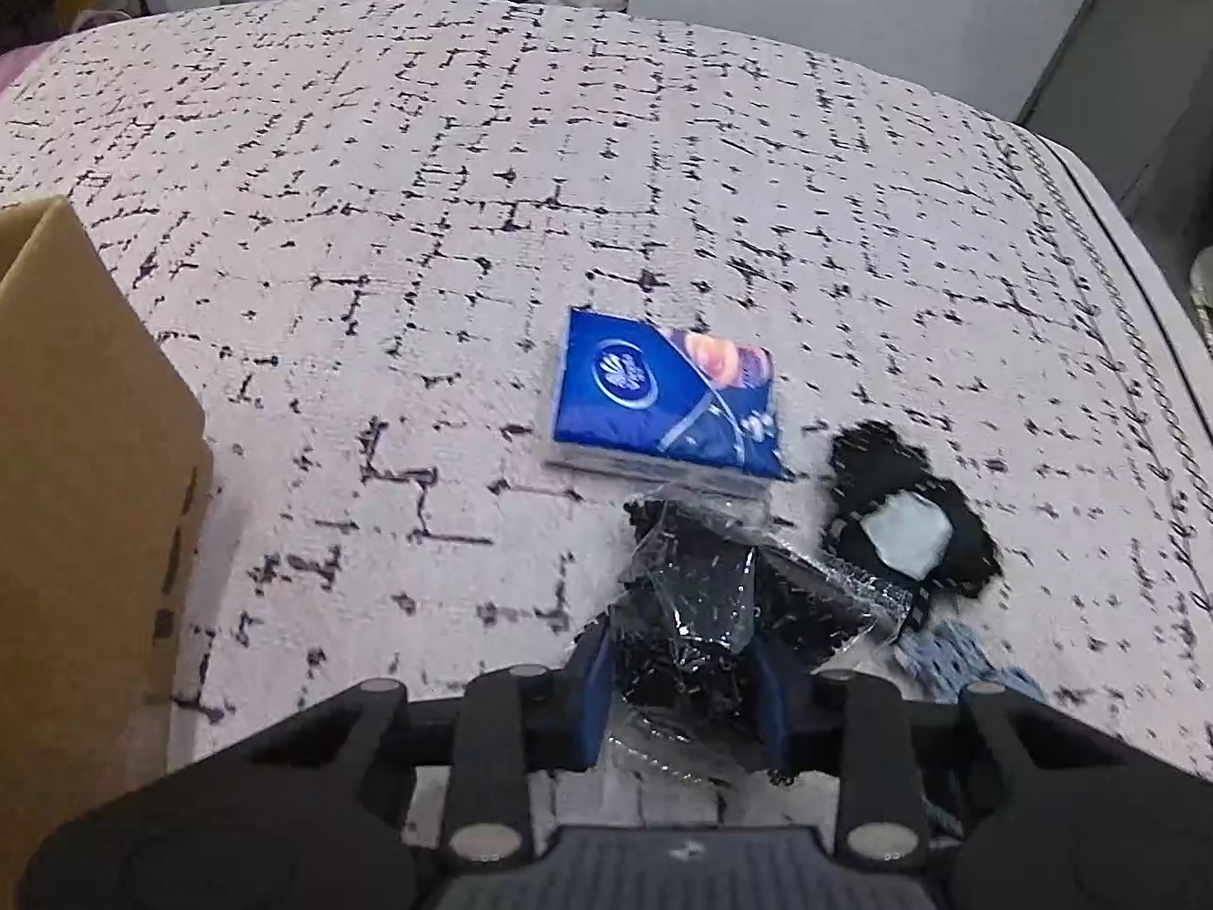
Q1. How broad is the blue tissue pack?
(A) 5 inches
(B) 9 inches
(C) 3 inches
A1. C

